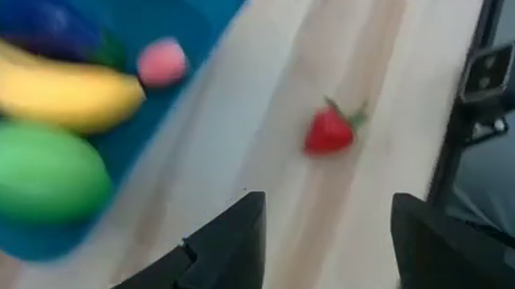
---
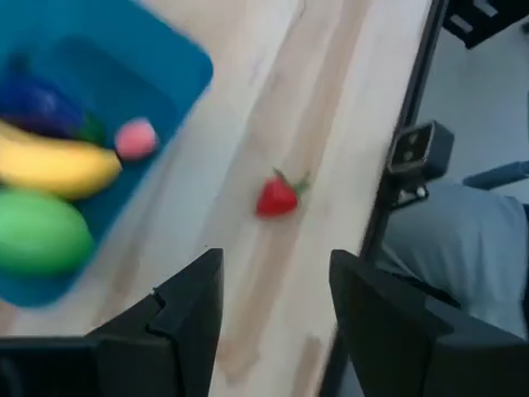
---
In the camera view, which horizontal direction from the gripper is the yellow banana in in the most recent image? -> left
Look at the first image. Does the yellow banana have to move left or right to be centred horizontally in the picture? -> right
